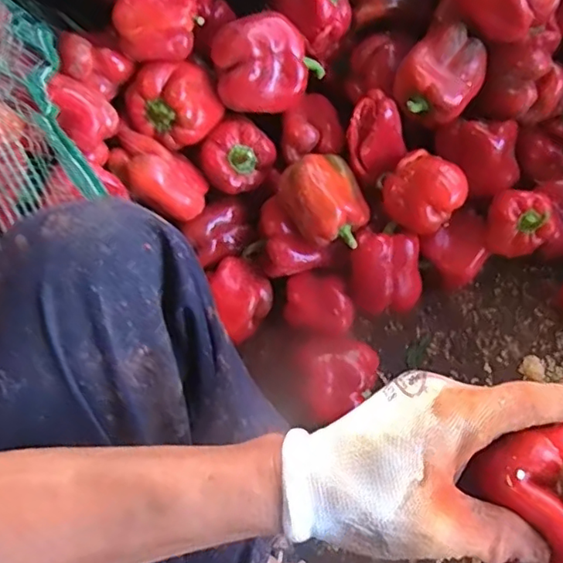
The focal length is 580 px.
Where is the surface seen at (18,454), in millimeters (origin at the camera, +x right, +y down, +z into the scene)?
(-142, 95, 332)

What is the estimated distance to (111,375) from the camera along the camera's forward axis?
346 mm

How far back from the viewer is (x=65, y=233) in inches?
13.67

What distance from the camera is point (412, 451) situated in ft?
0.892

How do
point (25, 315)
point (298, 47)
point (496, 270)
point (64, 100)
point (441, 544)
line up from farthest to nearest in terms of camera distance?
point (496, 270), point (298, 47), point (64, 100), point (25, 315), point (441, 544)

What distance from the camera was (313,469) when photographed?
11.32 inches

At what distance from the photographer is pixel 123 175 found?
667 millimetres

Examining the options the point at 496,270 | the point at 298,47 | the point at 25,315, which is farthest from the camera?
the point at 496,270

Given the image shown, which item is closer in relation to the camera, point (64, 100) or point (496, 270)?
point (64, 100)

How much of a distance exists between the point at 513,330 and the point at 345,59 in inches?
16.10

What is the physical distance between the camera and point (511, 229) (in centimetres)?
65.4

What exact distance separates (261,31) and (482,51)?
0.839ft

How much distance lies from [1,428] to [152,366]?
0.092 meters

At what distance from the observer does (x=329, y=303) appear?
68.7 centimetres

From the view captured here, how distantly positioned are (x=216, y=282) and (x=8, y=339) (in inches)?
14.33

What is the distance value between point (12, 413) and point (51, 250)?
98 millimetres

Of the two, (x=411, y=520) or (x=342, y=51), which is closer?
(x=411, y=520)

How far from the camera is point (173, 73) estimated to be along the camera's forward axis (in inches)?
26.48

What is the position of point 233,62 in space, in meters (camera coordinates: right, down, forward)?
(-0.050, -0.240, 0.653)

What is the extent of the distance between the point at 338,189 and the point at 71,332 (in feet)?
1.218

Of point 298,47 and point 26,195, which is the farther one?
point 298,47

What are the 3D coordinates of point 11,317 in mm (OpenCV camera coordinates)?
(-151, 21, 346)

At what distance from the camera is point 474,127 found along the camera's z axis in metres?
0.647
